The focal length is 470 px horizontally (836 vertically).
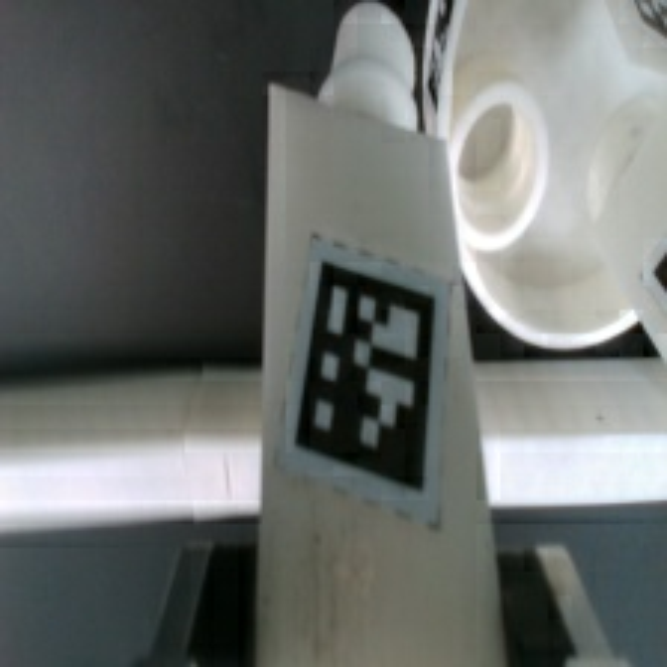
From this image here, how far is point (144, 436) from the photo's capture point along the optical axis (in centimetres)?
18.6

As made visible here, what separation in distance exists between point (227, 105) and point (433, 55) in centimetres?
7.5

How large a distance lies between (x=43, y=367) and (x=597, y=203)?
0.228 m

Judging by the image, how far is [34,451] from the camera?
0.191 m

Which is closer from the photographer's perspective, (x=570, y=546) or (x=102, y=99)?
(x=102, y=99)

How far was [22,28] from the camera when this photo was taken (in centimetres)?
16.6

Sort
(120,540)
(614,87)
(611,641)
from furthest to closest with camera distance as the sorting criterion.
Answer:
(611,641), (120,540), (614,87)

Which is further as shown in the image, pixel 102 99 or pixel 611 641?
pixel 611 641

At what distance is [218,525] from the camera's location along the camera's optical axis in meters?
0.236

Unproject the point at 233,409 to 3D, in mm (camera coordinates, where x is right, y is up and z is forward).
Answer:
(-43, -19, 193)

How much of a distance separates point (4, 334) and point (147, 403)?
6.6 centimetres

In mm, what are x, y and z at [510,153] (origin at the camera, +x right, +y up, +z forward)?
(62, 35, 168)

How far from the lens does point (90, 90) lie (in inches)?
6.80

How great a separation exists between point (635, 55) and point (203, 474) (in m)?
0.167

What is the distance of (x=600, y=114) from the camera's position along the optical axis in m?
0.170

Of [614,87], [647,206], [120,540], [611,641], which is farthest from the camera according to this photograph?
[611,641]

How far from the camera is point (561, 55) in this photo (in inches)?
6.43

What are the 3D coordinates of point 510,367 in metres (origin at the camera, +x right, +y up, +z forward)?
(0.076, -0.010, 0.207)

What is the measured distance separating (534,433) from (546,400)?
1.5 centimetres

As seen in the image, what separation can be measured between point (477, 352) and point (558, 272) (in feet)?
0.129

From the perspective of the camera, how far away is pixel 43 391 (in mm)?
206

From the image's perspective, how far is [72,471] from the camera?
0.187 metres

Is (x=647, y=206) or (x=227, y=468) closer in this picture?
(x=647, y=206)
